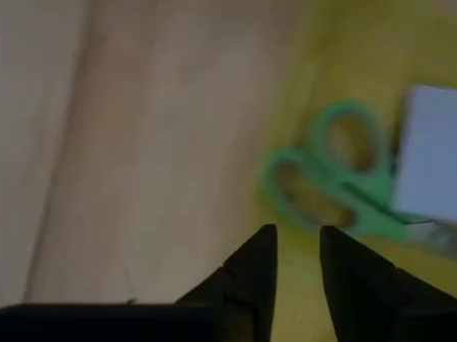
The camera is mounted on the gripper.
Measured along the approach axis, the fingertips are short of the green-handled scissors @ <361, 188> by 78 millimeters.
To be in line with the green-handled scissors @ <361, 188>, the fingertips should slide 40 millimeters to the right.
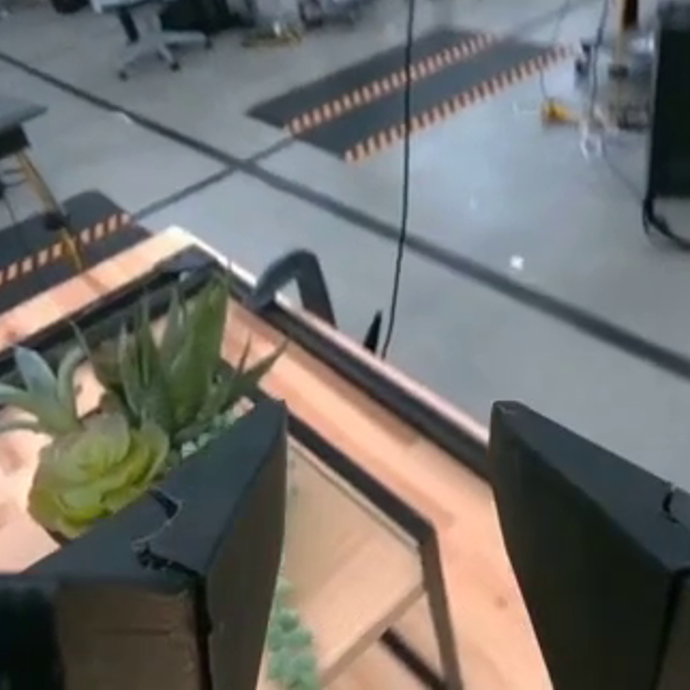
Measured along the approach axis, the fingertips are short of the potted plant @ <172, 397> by 197 millimeters.
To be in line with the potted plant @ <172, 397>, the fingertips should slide 85 millimeters to the left.
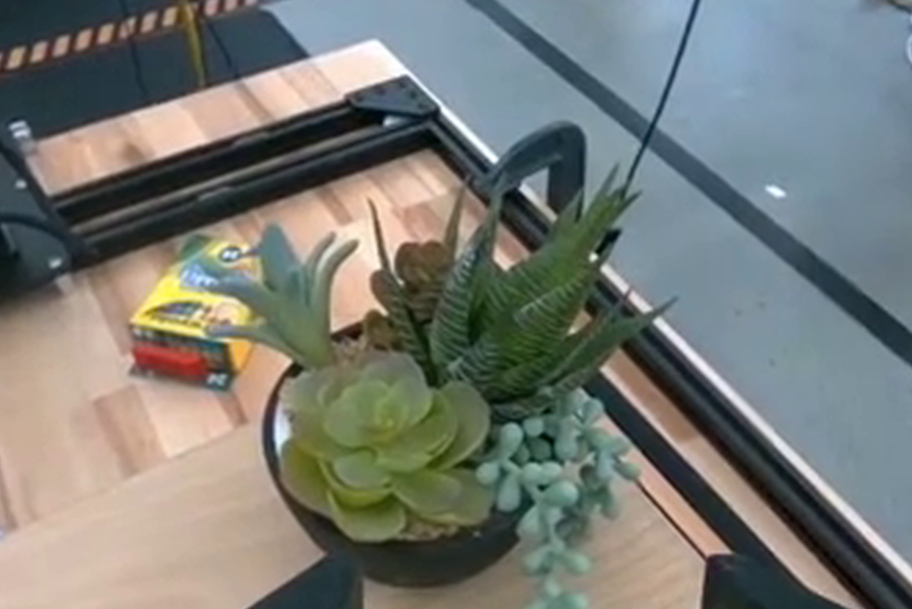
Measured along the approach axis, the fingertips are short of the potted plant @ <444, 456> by 169 millimeters.
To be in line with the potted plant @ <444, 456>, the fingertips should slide 15 millimeters to the left.
